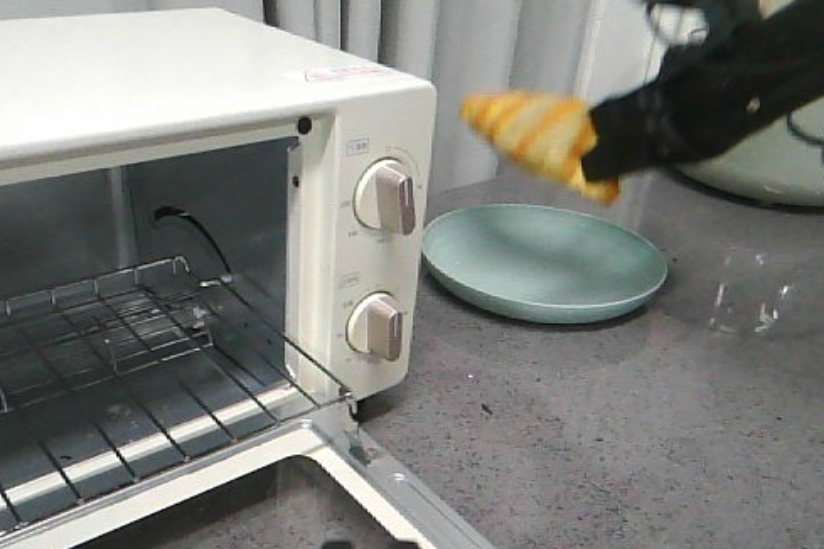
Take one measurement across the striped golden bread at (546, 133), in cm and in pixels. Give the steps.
Physical size ≈ 5.4 cm
Opposite edges: (531, 171), (562, 98)
Apparent size = sqrt((562 - 531)^2 + (171 - 98)^2) = 79 px
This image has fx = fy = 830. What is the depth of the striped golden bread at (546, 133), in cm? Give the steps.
Depth = focal length * physical size / apparent size = 830 * 5.4 / 79 = 56.7 cm
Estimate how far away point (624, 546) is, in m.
0.426
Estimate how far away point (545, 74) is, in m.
0.898
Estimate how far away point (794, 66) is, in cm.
44.0
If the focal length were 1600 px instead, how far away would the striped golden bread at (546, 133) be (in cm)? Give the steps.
Depth = focal length * physical size / apparent size = 1600 * 5.4 / 79 = 109.4 cm
